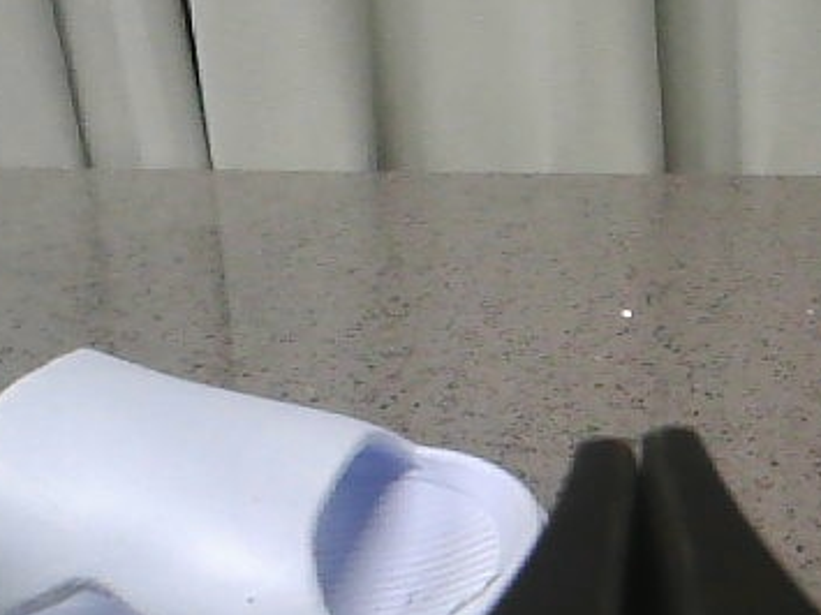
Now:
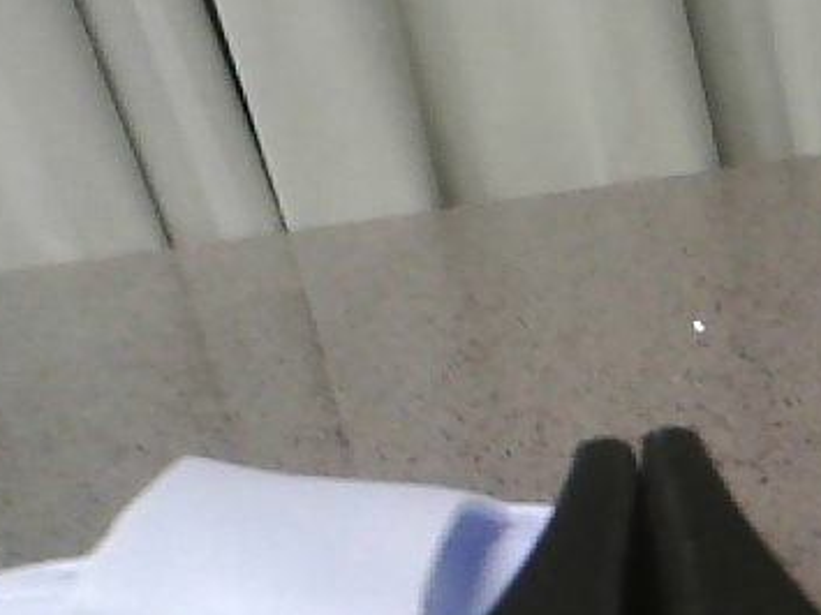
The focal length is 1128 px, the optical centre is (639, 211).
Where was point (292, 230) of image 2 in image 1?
[218, 169]
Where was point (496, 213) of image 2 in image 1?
[433, 185]
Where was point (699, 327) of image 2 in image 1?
[627, 314]
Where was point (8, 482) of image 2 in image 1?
out of view
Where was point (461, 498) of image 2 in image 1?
[368, 429]
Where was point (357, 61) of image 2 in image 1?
[316, 9]
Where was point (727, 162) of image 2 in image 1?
[673, 169]
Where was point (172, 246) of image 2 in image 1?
[90, 166]
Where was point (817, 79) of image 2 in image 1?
[774, 102]
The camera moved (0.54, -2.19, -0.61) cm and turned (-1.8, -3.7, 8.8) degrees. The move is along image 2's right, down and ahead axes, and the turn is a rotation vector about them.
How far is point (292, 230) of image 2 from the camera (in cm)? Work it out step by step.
Same point in image 1: (218, 169)
Lens distortion: small
Without the rotation = (218, 169) rotated by (1.8, 3.7, -8.8) degrees = (294, 193)
Disparity in y = 193 - 230 = -37 px
Pixels from centre = 193 - 211 = -18 px
Depth = (focal length · move down - pixels from centre · move ahead) / disparity = (1128 · (-2.19) - (-18) · (-0.61)) / (-37) = (-2470.32 - 10.98) / (-37) = -2481.3 / (-37) = 67.1 cm
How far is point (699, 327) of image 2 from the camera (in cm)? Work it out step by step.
Same point in image 1: (627, 314)
Lens distortion: small
Without the rotation = (627, 314) rotated by (1.8, 3.7, -8.8) degrees = (713, 274)
Disparity in y = 274 - 327 = -53 px
Pixels from centre = 274 - 211 = 63 px
Depth = (focal length · move down - pixels from centre · move ahead) / disparity = (1128 · (-2.19) - 63 · (-0.61)) / (-53) = (-2470.32 - (-38.43)) / (-53) = -2431.89 / (-53) = 45.9 cm
